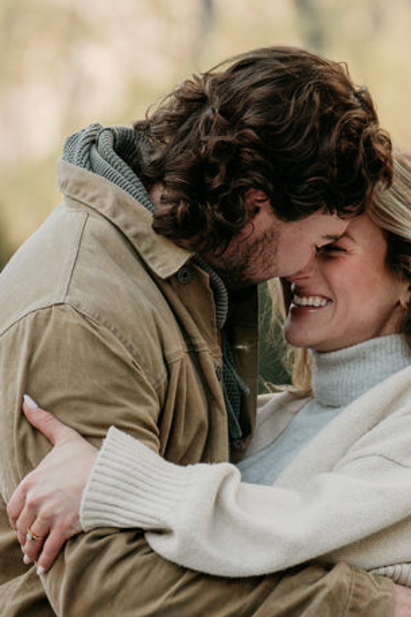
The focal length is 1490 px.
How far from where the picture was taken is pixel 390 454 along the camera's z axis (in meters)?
2.91

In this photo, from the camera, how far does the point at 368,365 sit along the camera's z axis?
3362 millimetres

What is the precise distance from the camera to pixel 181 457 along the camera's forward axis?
9.98 ft

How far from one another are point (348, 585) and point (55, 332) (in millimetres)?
716

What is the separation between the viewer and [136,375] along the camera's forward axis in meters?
2.84

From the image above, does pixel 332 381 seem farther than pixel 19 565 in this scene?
Yes

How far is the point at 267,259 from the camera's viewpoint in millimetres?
3111

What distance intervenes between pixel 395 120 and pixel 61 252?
5654cm

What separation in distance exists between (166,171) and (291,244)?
1.02ft

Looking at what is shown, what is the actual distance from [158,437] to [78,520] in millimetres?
300

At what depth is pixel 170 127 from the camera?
3.04m

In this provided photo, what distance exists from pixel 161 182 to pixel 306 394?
0.85 metres

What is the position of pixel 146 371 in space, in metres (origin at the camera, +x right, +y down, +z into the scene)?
(-0.11, 0.12, 2.88)

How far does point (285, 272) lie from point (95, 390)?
0.56 meters

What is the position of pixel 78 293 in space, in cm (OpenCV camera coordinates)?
(-24, -3, 282)

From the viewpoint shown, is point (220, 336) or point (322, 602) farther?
point (220, 336)

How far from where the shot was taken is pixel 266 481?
10.8ft

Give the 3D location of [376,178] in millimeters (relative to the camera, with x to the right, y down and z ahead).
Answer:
(354, -269, 3073)

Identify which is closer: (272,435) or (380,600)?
(380,600)

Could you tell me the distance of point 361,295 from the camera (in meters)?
3.36

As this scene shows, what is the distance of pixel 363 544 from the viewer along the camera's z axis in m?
2.83
